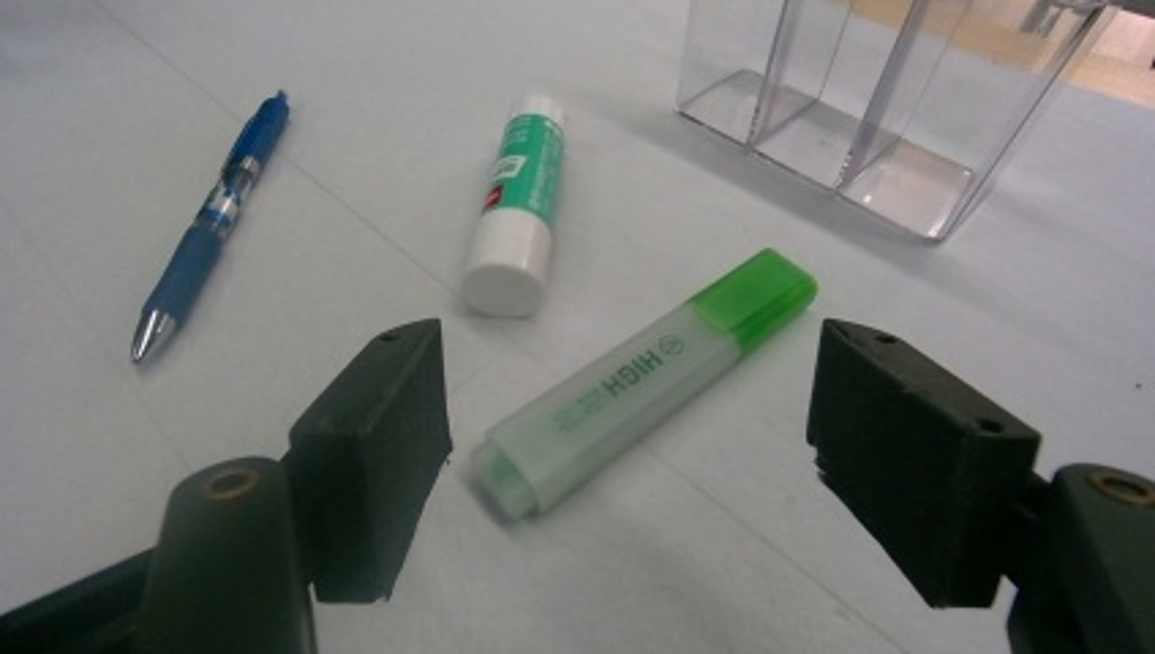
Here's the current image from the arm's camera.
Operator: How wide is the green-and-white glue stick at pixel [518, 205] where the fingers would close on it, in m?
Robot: Something like 0.023 meters.
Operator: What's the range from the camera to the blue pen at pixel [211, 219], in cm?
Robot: That's 21.1 centimeters.
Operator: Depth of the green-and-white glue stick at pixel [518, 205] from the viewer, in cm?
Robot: Approximately 19.2 centimeters.
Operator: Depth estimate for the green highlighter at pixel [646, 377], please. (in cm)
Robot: Around 16.4 centimeters.
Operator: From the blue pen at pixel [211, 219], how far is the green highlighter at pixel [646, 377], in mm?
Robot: I get 166 millimeters.
